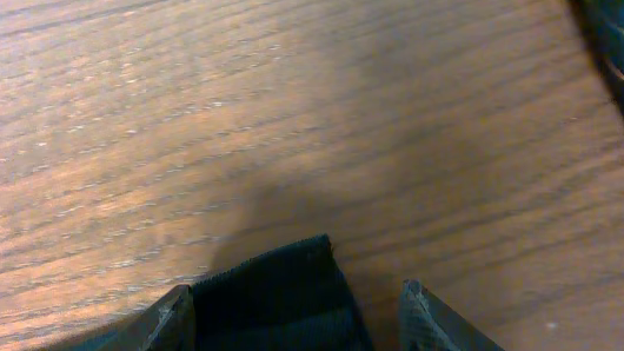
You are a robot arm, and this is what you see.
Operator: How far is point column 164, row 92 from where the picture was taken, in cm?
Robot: about 12.6cm
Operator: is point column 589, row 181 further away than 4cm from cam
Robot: yes
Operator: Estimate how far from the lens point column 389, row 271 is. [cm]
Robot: about 10.3cm
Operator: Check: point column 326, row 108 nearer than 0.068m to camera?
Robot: no
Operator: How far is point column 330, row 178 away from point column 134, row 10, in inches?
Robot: about 3.9in
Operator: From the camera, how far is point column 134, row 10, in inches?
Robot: about 5.4in
